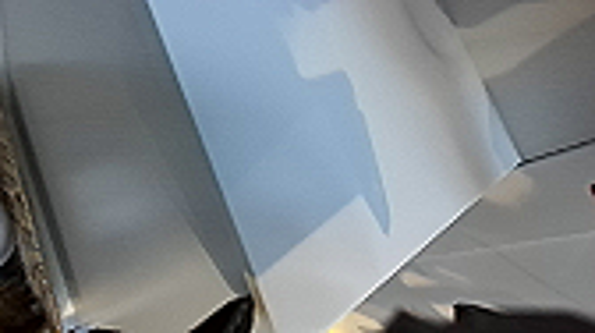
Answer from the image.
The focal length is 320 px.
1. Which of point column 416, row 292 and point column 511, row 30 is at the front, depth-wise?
point column 511, row 30
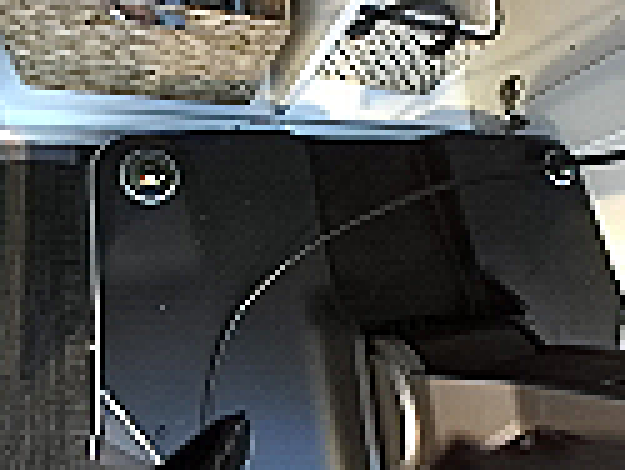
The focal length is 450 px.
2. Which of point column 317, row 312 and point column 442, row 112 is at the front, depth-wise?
point column 317, row 312
